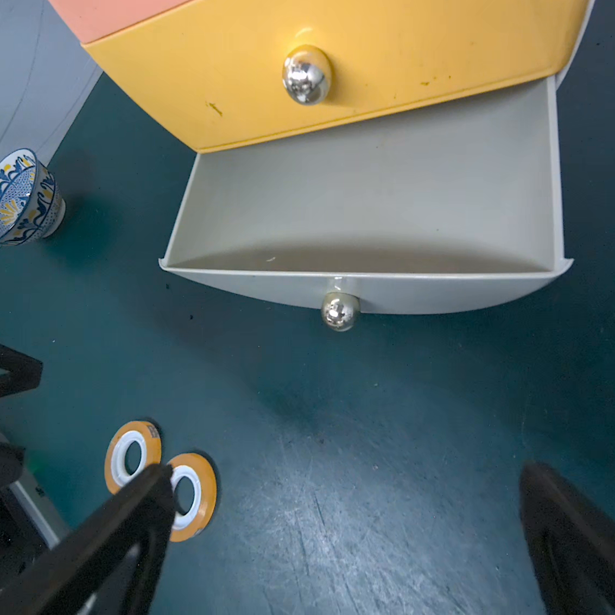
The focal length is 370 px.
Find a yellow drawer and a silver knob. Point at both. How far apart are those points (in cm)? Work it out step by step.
Yellow drawer: pixel (426, 32), depth: about 15.2 cm
Silver knob: pixel (306, 64), depth: about 16.2 cm
Difference across the image: about 5.1 cm
Depth difference = 16.2 - 15.2 = 1.0 cm
Straight-line distance = sqrt(difference across the image^2 + depth difference^2) = sqrt(5.1^2 + 1.0^2) = 5.2 cm
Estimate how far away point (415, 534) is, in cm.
21.5
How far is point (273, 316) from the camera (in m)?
0.301
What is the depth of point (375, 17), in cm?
14.9
